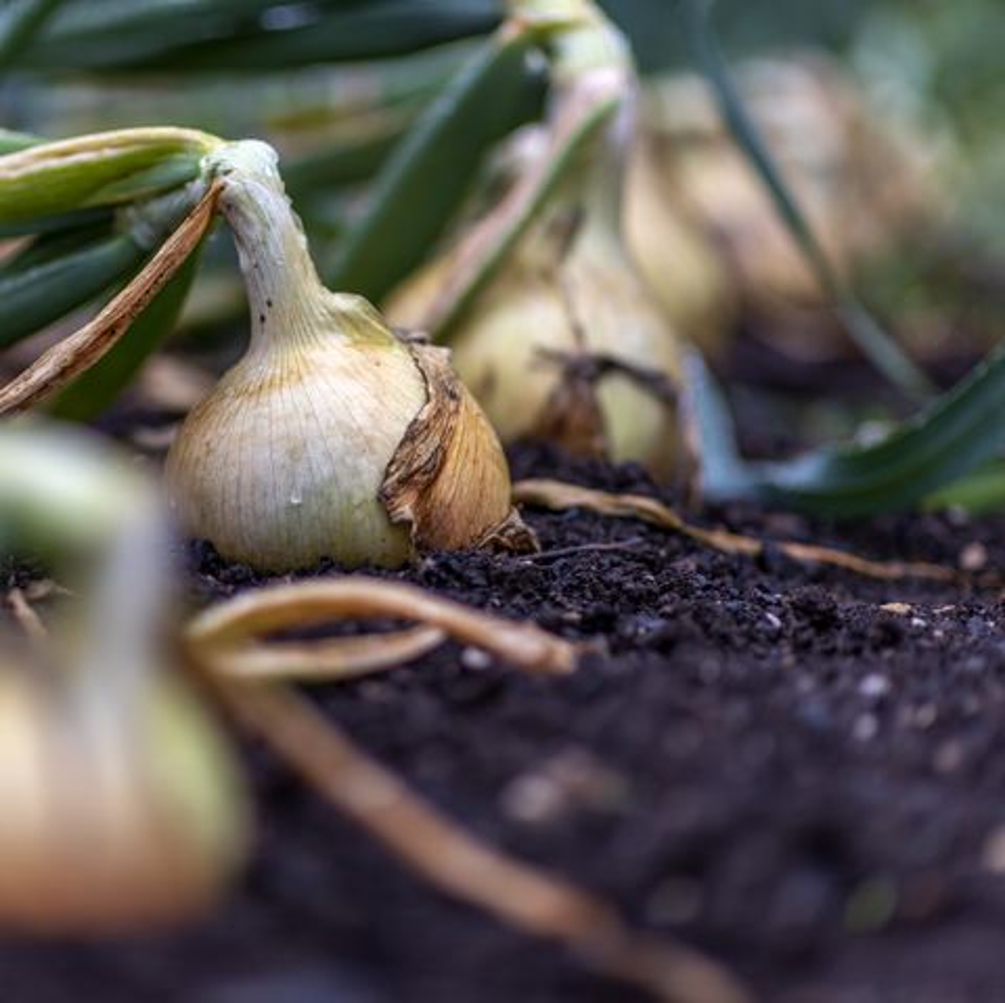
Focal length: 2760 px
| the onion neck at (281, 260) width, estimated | 0.015 metres |
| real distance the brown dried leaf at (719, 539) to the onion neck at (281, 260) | 0.136 metres |
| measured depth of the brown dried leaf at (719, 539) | 0.666 metres |
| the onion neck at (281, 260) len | 0.048 metres |
